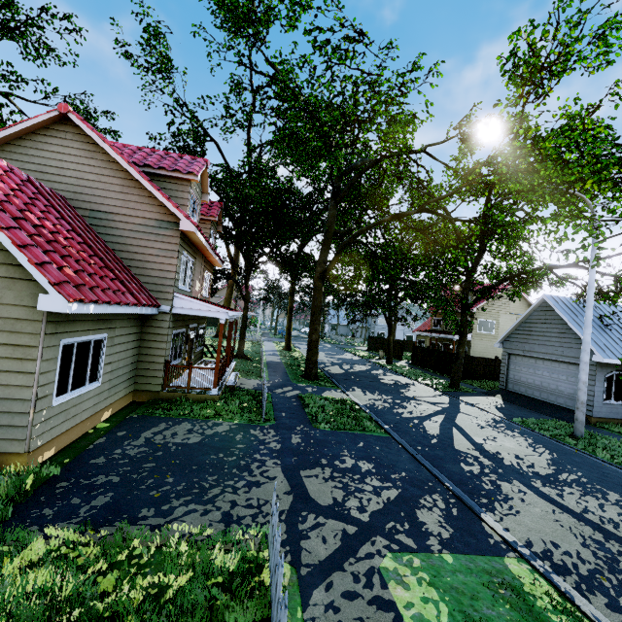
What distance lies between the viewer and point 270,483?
660 centimetres

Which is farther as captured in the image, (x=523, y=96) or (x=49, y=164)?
(x=523, y=96)

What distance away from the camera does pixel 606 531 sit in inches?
255

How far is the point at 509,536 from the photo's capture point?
5.96 meters

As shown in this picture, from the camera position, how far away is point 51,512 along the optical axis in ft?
15.9

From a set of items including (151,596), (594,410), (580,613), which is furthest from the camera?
(594,410)

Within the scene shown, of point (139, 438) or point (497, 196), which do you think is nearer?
point (139, 438)

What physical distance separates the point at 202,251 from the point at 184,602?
1318 cm

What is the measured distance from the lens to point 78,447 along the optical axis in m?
7.44

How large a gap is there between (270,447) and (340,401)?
6.51 metres

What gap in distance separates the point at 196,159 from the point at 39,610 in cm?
1298

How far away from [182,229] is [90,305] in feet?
16.8

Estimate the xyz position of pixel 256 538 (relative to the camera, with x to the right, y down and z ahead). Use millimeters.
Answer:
(-867, 3598, 4910)

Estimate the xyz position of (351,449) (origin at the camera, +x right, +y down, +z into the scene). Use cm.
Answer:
(116, 400, 898)

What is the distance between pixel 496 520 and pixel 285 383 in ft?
38.0

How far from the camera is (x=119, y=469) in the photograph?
20.6 ft

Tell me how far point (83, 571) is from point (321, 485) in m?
4.25

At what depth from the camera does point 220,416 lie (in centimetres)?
1020

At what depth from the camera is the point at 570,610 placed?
4418 millimetres

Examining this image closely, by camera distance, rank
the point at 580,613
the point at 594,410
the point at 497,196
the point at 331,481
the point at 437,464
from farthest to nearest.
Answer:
the point at 497,196 > the point at 594,410 > the point at 437,464 > the point at 331,481 > the point at 580,613

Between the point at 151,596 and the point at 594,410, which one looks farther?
the point at 594,410

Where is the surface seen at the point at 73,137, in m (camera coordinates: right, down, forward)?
(-8.06, -5.89, 10.55)

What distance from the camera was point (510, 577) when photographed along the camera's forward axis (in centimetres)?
487
